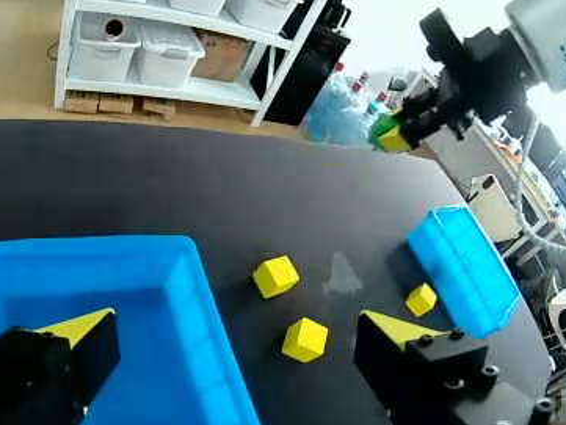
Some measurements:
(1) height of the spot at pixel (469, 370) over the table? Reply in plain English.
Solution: It's 23.4 cm up.
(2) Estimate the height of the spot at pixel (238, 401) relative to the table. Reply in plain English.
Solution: Its height is 5.9 cm.
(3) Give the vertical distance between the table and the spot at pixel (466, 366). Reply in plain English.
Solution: It's 23.4 cm up.
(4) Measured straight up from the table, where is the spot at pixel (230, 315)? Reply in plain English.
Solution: It's 0.0 cm up.
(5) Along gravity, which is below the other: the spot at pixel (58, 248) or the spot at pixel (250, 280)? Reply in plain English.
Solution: It's the spot at pixel (250, 280).
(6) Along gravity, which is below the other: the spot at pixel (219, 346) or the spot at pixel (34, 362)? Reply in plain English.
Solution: It's the spot at pixel (219, 346).
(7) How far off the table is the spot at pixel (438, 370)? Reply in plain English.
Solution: Its height is 23.1 cm.
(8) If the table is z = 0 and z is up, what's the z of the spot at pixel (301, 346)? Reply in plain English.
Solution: Its height is 2.6 cm.
